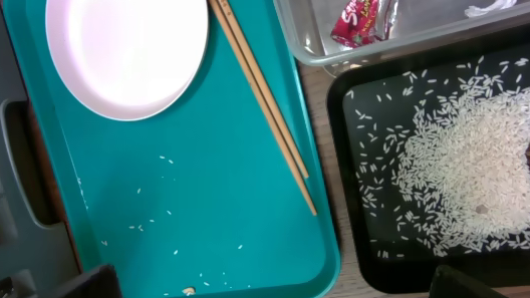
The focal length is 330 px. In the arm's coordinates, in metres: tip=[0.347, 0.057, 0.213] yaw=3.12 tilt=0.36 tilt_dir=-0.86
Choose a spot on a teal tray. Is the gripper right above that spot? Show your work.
Teal tray: at (246, 246)
Spot straight below the gripper: (330, 164)
Error right in the image ≈ -0.083 m
Error up in the image ≈ -0.091 m
Image right, in the arm's axes = (cos(yaw), sin(yaw)) = (cos(3.12), sin(3.12)) = (-1.000, 0.022)
Image up, in the arm's axes = (-sin(yaw), cos(yaw)) = (-0.022, -1.000)
Move = error right × image right + error up × image up = -0.083 × (-1.000, 0.022) + (-0.091) × (-0.022, -1.000) = (0.085, 0.089) m
Target = tip + move = (0.347, 0.057) + (0.085, 0.089) = (0.432, 0.146) m
Length of the move = √(0.085² + 0.089²) = 0.123 m
Lined up (within 0.02 m)? 0.123 ≥ 0.02, so no
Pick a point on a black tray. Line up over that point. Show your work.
Black tray: at (350, 185)
Spot straight below the gripper: (330, 164)
Error right in the image ≈ 0.018 m
Error up in the image ≈ -0.018 m
Image right, in the arm's axes = (cos(yaw), sin(yaw)) = (cos(3.12), sin(3.12)) = (-1.000, 0.022)
Image up, in the arm's axes = (-sin(yaw), cos(yaw)) = (-0.022, -1.000)
Move = error right × image right + error up × image up = 0.018 × (-1.000, 0.022) + (-0.018) × (-0.022, -1.000) = (-0.018, 0.018) m
Target = tip + move = (0.347, 0.057) + (-0.018, 0.018) = (0.329, 0.075) m
Length of the move = √((-0.018)² + 0.018²) = 0.025 m
Lined up before the move (within 0.02 m)? 0.025 ≥ 0.02, so no
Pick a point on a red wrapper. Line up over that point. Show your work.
Red wrapper: at (362, 13)
Spot straight below the gripper: (330, 164)
Error right in the image ≈ 0.022 m
Error up in the image ≈ 0.127 m
Image right, in the arm's axes = (cos(yaw), sin(yaw)) = (cos(3.12), sin(3.12)) = (-1.000, 0.022)
Image up, in the arm's axes = (-sin(yaw), cos(yaw)) = (-0.022, -1.000)
Move = error right × image right + error up × image up = 0.022 × (-1.000, 0.022) + 0.127 × (-0.022, -1.000) = (-0.025, -0.127) m
Target = tip + move = (0.347, 0.057) + (-0.025, -0.127) = (0.322, -0.070) m
Length of the move = √((-0.025)² + (-0.127)²) = 0.129 m
Lined up before the move (within 0.02 m)? 0.129 ≥ 0.02, so no
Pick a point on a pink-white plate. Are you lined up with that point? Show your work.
Pink-white plate: at (126, 44)
Spot straight below the gripper: (330, 164)
Error right in the image ≈ -0.214 m
Error up in the image ≈ 0.115 m
Image right, in the arm's axes = (cos(yaw), sin(yaw)) = (cos(3.12), sin(3.12)) = (-1.000, 0.022)
Image up, in the arm's axes = (-sin(yaw), cos(yaw)) = (-0.022, -1.000)
Move = error right × image right + error up × image up = -0.214 × (-1.000, 0.022) + 0.115 × (-0.022, -1.000) = (0.211, -0.120) m
Target = tip + move = (0.347, 0.057) + (0.211, -0.120) = (0.558, -0.063) m
Length of the move = √(0.211² + (-0.120)²) = 0.243 m
Lined up (within 0.02 m)? 0.243 ≥ 0.02, so no
